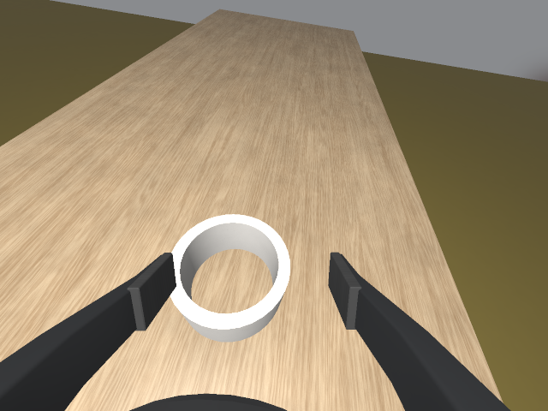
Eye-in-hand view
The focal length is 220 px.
Estimate the distance between the camera and the point at column 421, row 135. Report lengths in millimeters. Leave out the unit. 1977
Which one's further back, the point at column 70, row 220 or the point at column 505, row 295? point at column 505, row 295
what is distance of the point at column 139, row 187 to the camera
Report lengths in millimeters. Leave out the unit. 279
Of the point at column 110, row 235 and the point at column 461, row 229, is the latter farther from the camera? Yes or no? yes
How far does the point at column 494, row 250 lie from the point of view of this shot? Report lengths in millimeters. Leave out the unit. 1239
